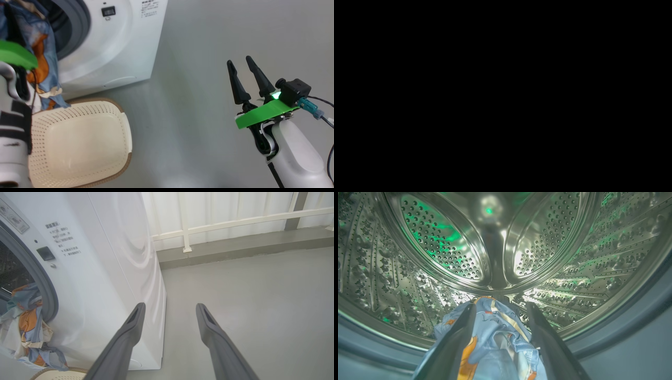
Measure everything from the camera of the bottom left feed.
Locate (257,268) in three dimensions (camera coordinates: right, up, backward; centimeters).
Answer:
(58.7, 11.2, -80.1)

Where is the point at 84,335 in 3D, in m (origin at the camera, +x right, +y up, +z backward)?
(-0.202, -0.123, -0.311)

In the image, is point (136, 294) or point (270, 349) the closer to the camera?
point (136, 294)

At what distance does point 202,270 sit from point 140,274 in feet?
2.120

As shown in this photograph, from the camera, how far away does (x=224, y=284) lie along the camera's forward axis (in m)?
0.754

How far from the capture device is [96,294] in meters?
0.230

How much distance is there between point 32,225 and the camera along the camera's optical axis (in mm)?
175

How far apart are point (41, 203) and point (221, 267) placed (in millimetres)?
930

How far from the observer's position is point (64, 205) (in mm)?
147

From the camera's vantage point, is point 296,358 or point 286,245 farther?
point 286,245

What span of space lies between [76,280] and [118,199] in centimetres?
19.6

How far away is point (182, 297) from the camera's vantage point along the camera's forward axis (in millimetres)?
733

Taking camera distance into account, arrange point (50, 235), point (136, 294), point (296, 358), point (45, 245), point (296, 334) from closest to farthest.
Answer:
point (50, 235) → point (45, 245) → point (136, 294) → point (296, 358) → point (296, 334)

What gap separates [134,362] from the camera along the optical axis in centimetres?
38.8

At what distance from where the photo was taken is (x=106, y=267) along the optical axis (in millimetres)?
206

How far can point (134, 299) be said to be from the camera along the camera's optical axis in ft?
0.961

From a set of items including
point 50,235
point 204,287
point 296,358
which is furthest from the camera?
point 204,287

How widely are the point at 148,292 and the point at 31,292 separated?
0.305 m

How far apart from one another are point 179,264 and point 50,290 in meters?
0.833

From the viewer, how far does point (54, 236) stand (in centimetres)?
16.8

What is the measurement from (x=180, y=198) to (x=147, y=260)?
0.594 m

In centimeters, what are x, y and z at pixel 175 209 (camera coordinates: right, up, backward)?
(6.4, 52.7, -85.8)

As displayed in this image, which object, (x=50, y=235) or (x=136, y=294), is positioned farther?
(x=136, y=294)
